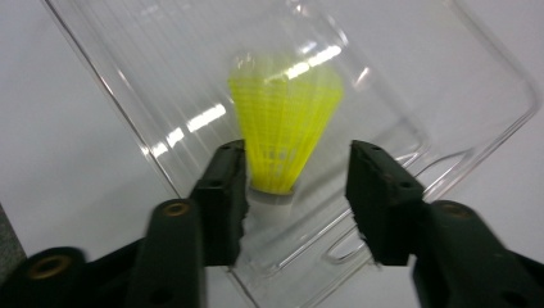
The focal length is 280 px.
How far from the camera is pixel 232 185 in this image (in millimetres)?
84

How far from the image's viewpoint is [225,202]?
0.079 metres

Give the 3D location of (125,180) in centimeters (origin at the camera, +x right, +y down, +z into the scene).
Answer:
(-9.1, 1.7, 17.4)

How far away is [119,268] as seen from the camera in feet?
0.217

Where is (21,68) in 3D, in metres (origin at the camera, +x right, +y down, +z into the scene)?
(-0.164, -0.056, 0.181)

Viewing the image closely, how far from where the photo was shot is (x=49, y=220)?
165 millimetres

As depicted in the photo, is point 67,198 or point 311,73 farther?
point 311,73

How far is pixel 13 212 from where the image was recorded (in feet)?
0.536

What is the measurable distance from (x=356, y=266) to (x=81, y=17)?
25.1cm

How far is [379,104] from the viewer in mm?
202

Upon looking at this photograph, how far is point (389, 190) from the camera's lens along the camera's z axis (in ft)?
0.255

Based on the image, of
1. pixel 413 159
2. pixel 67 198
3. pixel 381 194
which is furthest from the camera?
pixel 413 159

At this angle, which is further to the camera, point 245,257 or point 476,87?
point 476,87

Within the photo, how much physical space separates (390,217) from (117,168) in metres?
0.163

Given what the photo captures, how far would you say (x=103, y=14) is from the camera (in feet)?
0.636

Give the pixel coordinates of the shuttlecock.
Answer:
(285,131)

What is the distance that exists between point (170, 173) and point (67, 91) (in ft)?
0.288

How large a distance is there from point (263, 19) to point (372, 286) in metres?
0.199
